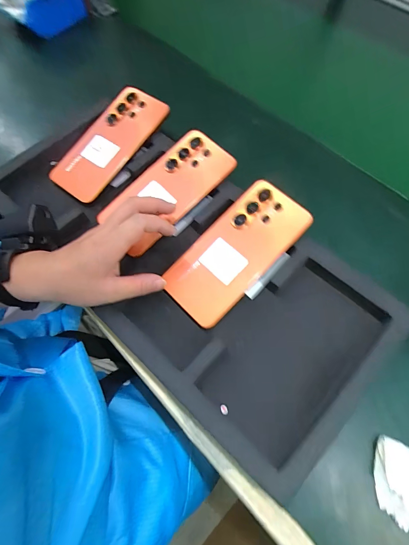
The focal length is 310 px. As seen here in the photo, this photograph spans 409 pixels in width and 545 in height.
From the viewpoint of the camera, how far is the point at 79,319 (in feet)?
1.727

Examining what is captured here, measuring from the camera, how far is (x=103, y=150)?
0.409 metres

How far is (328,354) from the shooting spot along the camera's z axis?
0.326m

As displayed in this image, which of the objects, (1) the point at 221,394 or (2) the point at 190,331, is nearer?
(1) the point at 221,394

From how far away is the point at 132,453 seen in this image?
389mm

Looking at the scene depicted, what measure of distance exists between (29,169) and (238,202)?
0.930 ft

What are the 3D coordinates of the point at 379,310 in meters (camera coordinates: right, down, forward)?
(0.178, 0.039, 0.319)

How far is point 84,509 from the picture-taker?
0.271 m

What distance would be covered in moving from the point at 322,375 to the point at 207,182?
0.806ft

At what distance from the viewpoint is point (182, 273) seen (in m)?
0.343

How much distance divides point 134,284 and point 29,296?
9.7 cm

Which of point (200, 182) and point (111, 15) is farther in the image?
point (111, 15)

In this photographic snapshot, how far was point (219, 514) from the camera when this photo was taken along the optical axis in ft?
2.773

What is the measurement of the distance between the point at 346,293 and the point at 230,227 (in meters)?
0.144

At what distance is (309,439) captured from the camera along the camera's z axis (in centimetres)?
27.0

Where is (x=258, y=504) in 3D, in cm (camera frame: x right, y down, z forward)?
(4.8, 20.5, 27.7)

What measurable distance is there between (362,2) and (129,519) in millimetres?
1062

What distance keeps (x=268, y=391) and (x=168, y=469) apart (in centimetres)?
20.3

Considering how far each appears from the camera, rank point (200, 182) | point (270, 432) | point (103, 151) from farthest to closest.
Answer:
1. point (103, 151)
2. point (200, 182)
3. point (270, 432)

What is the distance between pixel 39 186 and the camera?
403mm

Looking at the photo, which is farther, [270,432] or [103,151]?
[103,151]

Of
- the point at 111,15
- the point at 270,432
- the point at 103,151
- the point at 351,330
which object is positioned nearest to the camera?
the point at 270,432

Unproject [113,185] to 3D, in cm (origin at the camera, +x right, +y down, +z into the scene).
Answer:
(-11.9, -11.4, 41.0)
